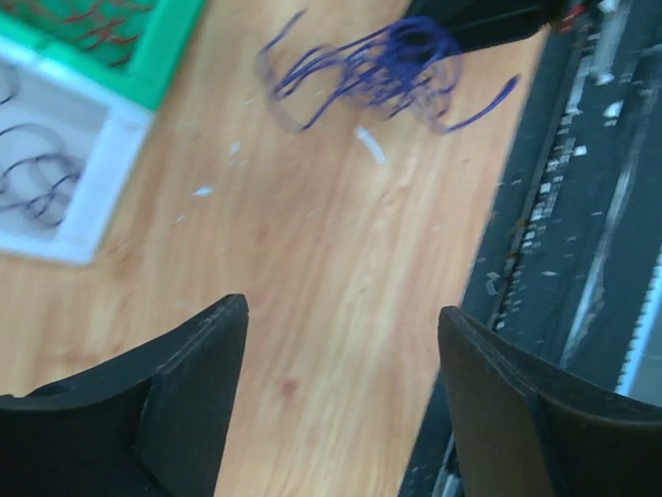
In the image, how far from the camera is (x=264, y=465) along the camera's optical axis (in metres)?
0.384

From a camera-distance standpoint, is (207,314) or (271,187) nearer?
(207,314)

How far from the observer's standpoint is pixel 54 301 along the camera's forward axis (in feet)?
1.211

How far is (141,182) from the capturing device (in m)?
0.367

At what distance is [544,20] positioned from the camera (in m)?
0.222

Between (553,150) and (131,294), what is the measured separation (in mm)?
364

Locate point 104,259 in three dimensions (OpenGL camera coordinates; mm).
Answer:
(-178, -9, -369)

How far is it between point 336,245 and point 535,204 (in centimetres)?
17.0

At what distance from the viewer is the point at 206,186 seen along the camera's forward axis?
1.211ft

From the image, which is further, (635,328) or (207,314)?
(635,328)

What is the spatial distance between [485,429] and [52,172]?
1.227ft

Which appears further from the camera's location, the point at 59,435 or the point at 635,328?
the point at 635,328

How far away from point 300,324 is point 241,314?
236 mm

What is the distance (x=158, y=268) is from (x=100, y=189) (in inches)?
2.96

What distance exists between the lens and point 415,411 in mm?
387

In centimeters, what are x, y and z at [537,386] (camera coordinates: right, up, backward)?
(3.7, -2.5, -8.2)

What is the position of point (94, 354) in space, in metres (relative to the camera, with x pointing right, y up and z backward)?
(-0.189, -0.085, -0.373)

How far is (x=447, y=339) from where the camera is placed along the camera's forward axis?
0.132m

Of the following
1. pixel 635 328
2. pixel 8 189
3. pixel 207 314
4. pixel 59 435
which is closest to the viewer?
pixel 59 435

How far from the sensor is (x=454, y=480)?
39.1cm

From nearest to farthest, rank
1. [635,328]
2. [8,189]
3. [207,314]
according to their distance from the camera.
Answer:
1. [207,314]
2. [8,189]
3. [635,328]

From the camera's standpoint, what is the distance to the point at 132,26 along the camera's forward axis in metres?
0.355

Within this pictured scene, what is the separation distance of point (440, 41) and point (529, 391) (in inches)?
7.92
